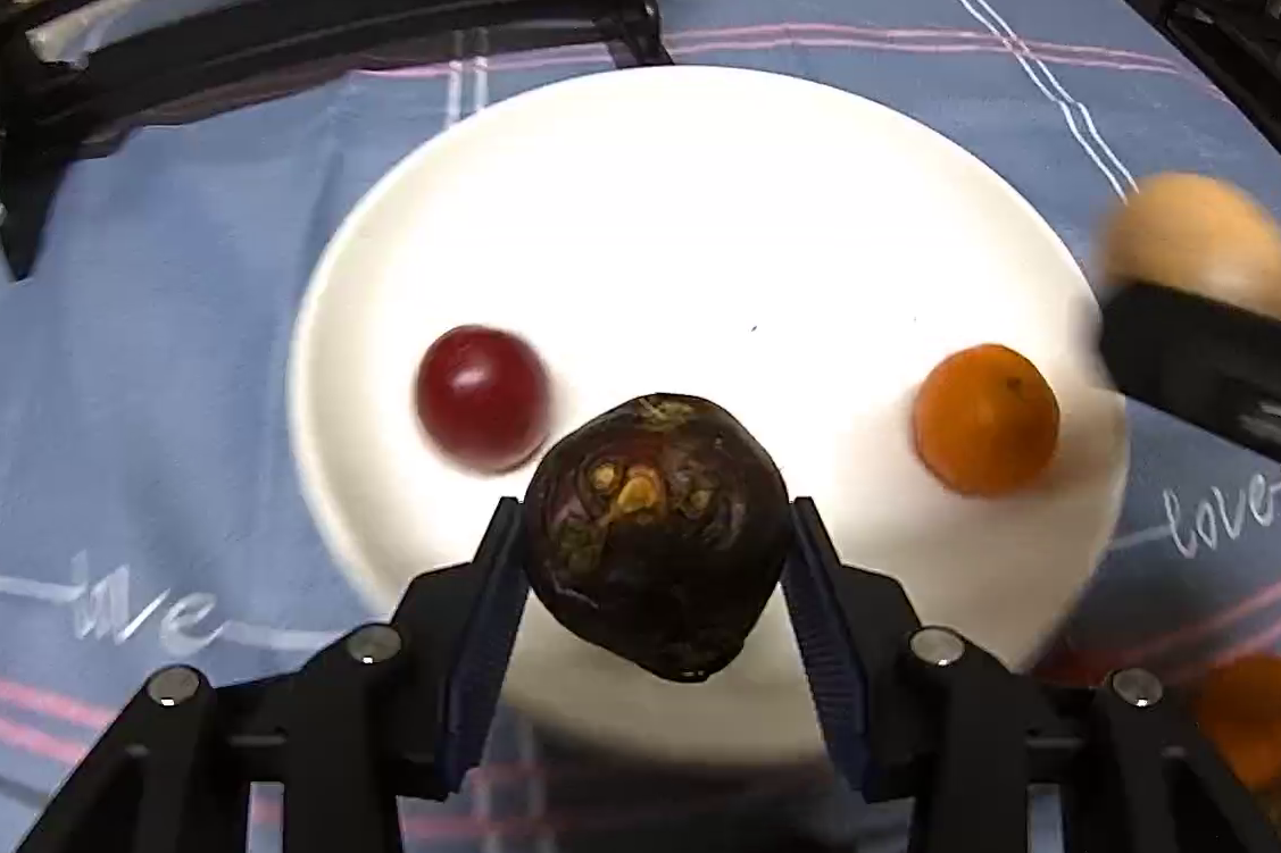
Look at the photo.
Tell me how wide the wrinkled dark fruit @ 655,513 is. In centimeters, please. Roughly is fine.
About 4 cm
